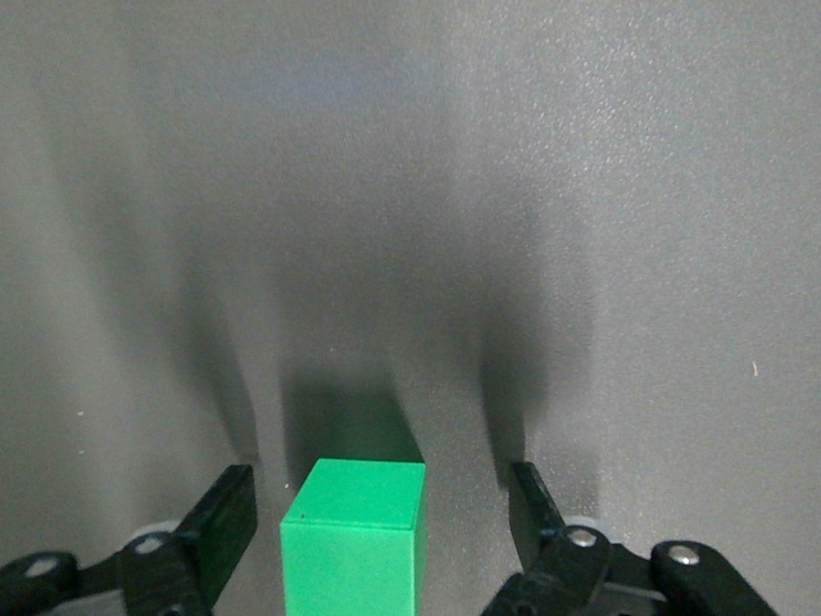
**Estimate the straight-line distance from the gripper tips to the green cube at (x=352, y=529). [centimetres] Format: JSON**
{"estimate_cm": 4.4}

